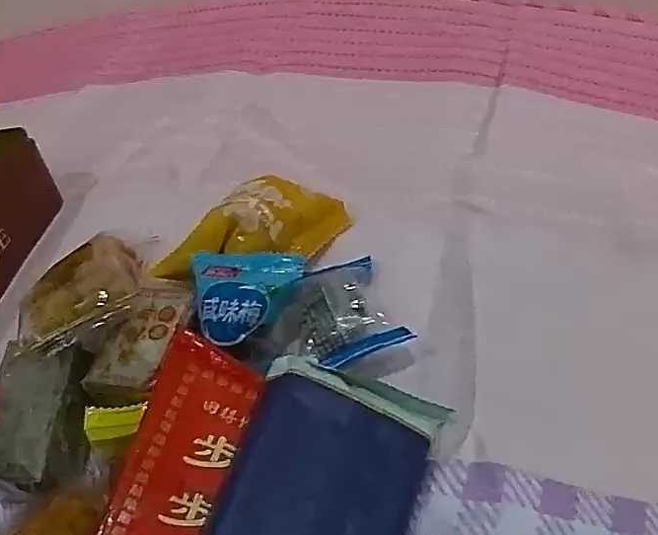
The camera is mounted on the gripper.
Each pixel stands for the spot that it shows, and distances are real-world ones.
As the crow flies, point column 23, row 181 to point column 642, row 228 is 31 cm.
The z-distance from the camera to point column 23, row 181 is 30 cm.
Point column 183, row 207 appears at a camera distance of 29 cm.
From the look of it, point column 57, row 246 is 30 cm from the camera.
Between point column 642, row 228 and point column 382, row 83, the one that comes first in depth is point column 642, row 228.
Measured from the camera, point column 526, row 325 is 24 cm away.
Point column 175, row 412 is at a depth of 19 cm.
